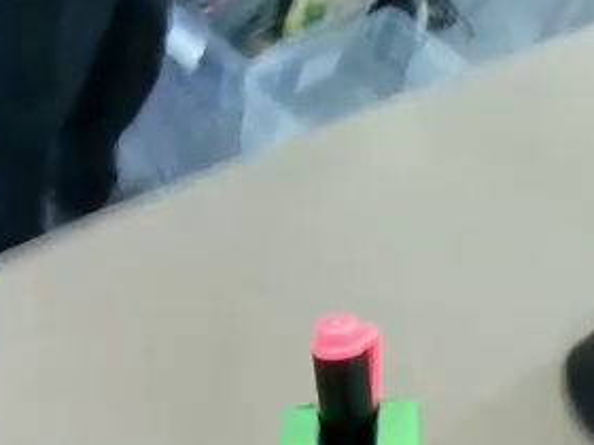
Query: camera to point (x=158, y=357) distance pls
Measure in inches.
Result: It's about 14.8 in away.
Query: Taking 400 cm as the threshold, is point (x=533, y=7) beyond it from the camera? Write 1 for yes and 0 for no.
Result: 0
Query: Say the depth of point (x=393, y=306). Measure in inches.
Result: That's 16.8 in.
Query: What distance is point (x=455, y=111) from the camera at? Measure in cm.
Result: Somewhere near 53.9 cm.
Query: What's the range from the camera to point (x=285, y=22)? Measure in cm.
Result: Roughly 182.4 cm from the viewpoint.
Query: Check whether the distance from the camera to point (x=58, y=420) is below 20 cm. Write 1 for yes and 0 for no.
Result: 0
